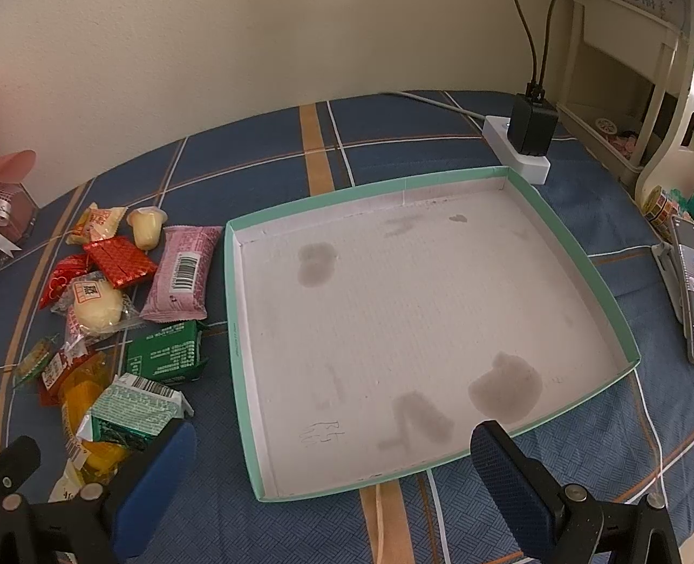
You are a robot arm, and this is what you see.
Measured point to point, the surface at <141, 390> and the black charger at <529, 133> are 437 millimetres apart.
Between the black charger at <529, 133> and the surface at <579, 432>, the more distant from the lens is the black charger at <529, 133>.
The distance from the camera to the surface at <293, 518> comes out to 169 millimetres.
